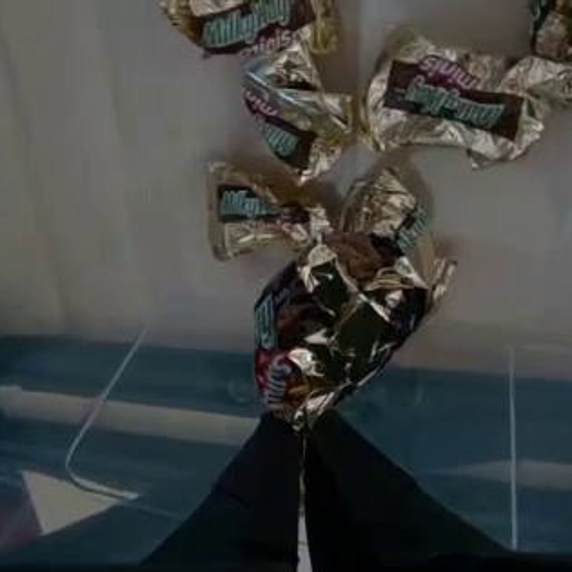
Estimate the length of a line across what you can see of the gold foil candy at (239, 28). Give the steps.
Physical size ≈ 4.9 cm
Opposite edges: (177, 28), (336, 28)
Size in pixels = 336 - 177 = 159 px
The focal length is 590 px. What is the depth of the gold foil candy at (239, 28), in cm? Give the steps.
Distance = focal length × physical size / size in pixels = 590 × 4.9 / 159 = 18.2 cm
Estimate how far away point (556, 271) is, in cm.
20.1
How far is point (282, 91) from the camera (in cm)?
18.4
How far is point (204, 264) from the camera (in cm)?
24.2
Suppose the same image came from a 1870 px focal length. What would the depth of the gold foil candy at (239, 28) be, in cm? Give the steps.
Distance = focal length × physical size / size in pixels = 1870 × 4.9 / 159 = 57.6 cm
